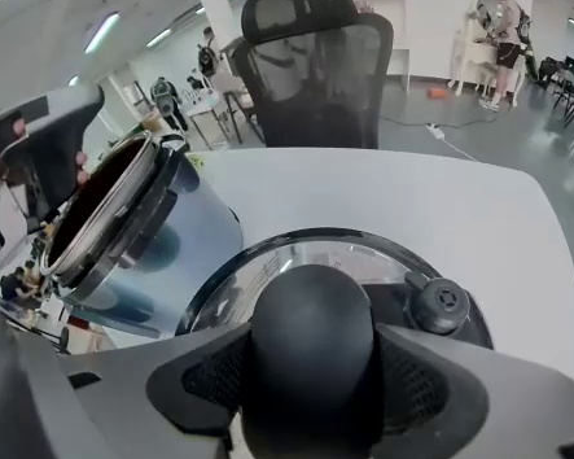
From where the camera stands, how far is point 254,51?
1.712ft

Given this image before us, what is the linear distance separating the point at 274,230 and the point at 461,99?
3160 mm

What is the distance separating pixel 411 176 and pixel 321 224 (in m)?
0.187

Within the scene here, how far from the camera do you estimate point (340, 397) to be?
0.244 feet

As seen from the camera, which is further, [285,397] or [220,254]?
[220,254]

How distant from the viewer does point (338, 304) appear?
0.093m

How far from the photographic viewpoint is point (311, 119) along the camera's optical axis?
63.3 cm

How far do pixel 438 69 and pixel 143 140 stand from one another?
361.6 centimetres

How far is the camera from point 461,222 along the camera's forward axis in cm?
22.6

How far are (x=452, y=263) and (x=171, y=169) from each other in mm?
353

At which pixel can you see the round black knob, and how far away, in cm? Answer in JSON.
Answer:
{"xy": [312, 348], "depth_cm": 8.5}

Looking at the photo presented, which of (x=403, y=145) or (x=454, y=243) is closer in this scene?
(x=454, y=243)

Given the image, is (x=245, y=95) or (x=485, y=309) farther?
(x=245, y=95)

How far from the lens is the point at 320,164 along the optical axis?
0.387m

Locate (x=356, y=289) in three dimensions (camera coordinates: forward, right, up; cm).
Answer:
(9.8, 3.7, -3.3)

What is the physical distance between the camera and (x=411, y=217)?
0.857 feet

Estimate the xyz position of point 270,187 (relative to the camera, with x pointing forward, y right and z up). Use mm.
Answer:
(392, -35, 85)

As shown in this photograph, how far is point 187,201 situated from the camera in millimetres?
202
